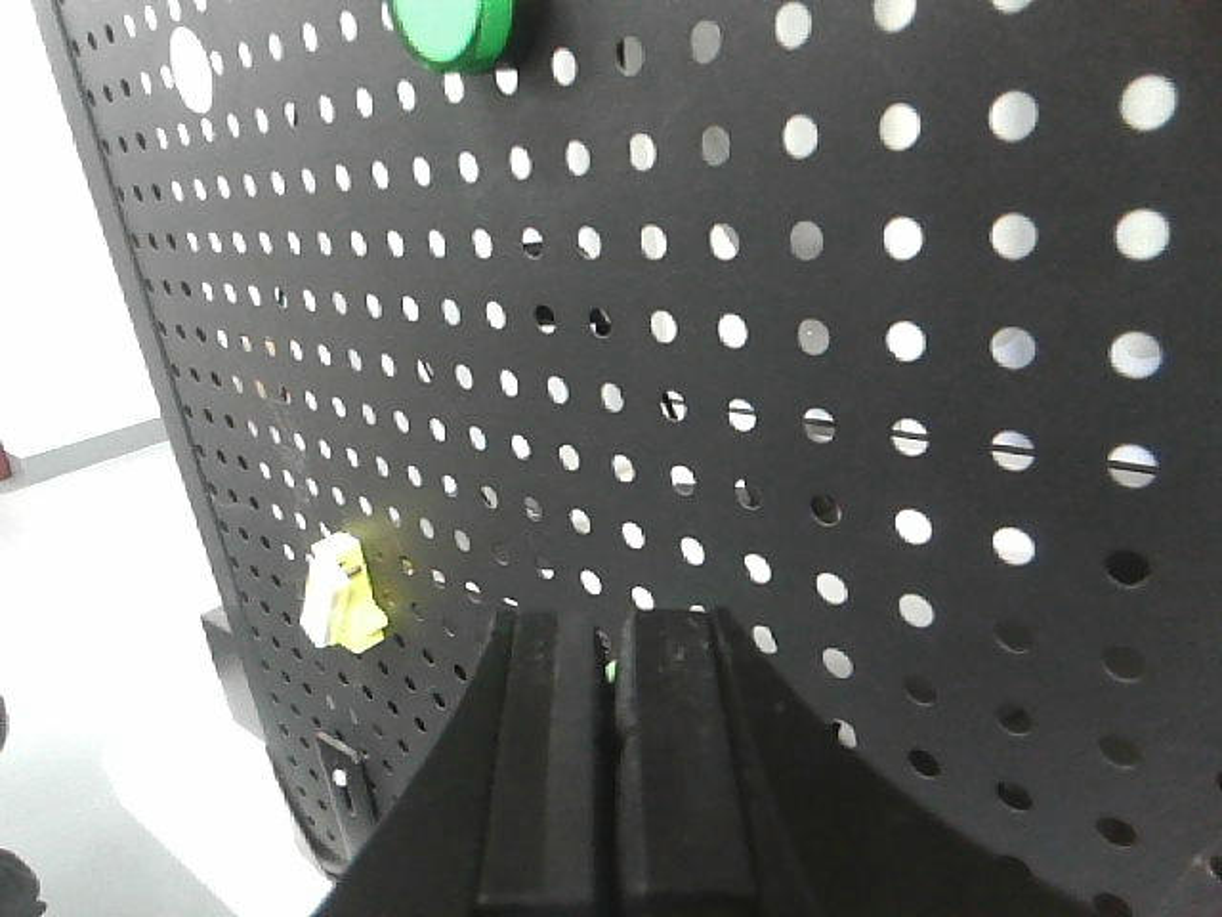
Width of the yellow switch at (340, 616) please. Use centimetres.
2.4 centimetres.
